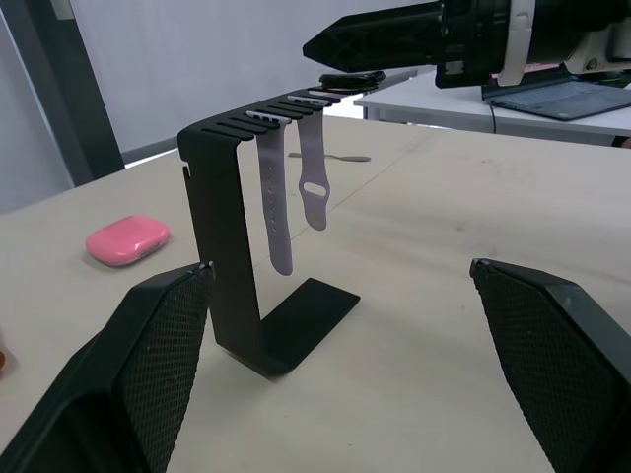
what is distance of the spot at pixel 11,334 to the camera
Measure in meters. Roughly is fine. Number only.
0.34
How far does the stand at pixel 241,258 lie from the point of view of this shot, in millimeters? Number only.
212
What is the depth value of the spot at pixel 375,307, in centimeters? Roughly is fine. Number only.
34
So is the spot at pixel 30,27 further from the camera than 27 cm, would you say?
yes
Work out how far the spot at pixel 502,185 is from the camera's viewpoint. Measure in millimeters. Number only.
514
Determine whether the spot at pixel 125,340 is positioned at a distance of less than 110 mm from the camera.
yes
